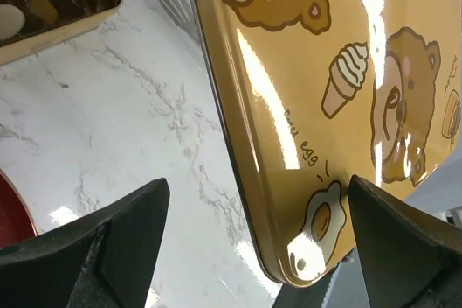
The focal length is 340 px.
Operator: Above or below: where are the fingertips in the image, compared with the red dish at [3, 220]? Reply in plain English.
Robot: In the image, the fingertips are above the red dish at [3, 220].
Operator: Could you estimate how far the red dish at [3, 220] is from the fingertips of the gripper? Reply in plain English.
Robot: The gap from the gripper tips to the red dish is around 27.0 cm.
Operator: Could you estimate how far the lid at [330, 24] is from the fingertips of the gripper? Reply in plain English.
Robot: The gap from the gripper tips to the lid at [330, 24] is around 7.2 cm.
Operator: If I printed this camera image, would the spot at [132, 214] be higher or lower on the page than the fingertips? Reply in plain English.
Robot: The spot at [132, 214] is lower in the camera image.
